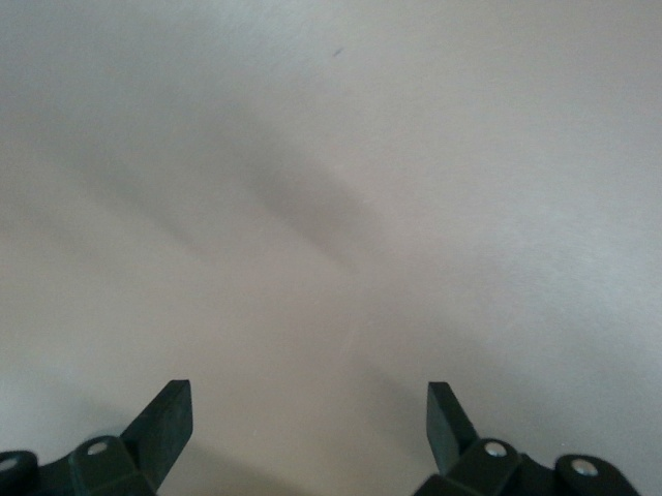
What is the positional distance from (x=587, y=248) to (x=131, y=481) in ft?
0.86

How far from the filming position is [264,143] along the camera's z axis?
0.26m

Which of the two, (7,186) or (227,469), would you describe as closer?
(7,186)

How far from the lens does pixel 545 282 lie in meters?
0.26

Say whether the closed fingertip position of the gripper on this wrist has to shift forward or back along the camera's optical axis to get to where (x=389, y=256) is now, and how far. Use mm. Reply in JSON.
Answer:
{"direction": "forward", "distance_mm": 104}

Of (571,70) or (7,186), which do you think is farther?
(7,186)

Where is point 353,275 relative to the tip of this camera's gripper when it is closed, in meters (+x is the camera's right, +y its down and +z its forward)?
(0.023, -0.047, 0.111)

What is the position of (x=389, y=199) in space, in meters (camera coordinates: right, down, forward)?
(0.036, -0.034, 0.259)

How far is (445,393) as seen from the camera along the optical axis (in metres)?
0.14

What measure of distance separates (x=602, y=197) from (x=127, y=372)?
36.6 cm

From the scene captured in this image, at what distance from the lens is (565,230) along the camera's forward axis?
24.7 cm

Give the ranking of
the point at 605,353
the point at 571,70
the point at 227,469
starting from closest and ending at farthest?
the point at 571,70 < the point at 605,353 < the point at 227,469

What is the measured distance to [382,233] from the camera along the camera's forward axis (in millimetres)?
265

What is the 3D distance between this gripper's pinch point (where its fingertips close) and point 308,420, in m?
0.16

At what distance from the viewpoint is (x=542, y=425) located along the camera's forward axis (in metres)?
0.28

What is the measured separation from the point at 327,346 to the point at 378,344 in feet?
0.12

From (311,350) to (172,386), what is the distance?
0.527 feet

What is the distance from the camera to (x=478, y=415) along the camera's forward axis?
0.945 ft

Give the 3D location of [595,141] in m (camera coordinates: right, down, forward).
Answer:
(0.153, -0.065, 0.232)

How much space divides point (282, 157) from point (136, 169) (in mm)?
107

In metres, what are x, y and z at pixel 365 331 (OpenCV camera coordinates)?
(0.022, 0.056, 0.284)

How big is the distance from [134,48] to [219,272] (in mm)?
158

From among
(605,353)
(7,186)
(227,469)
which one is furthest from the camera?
(227,469)

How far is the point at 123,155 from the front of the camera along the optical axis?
27.8 cm

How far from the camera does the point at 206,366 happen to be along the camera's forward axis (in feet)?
1.02

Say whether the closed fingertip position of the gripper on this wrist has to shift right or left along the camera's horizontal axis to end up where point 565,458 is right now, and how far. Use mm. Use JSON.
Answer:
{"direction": "right", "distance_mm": 68}

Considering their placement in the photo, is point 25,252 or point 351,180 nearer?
point 351,180
